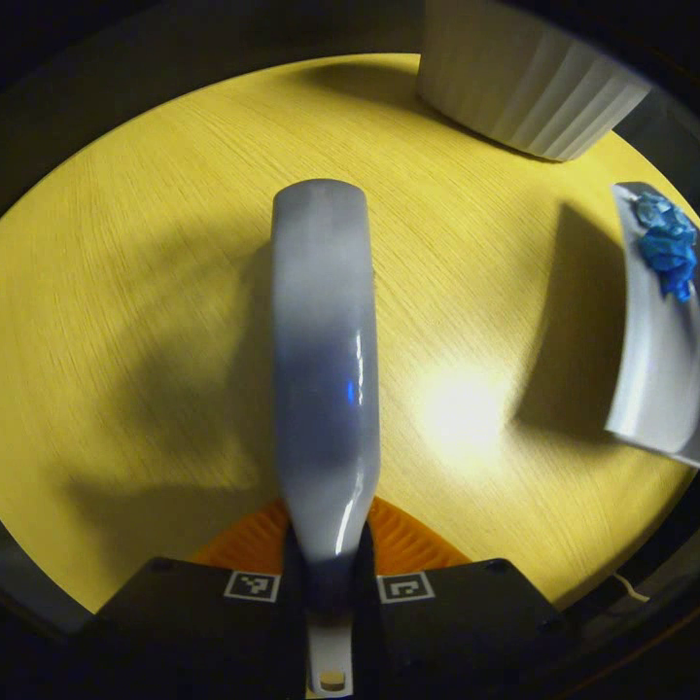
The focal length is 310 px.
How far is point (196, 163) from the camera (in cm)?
15.3
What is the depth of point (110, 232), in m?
0.15
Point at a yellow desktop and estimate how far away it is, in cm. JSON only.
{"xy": [118, 322], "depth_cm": 14.0}
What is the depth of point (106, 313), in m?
0.14
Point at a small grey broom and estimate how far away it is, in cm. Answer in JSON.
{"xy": [325, 360], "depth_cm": 9.3}
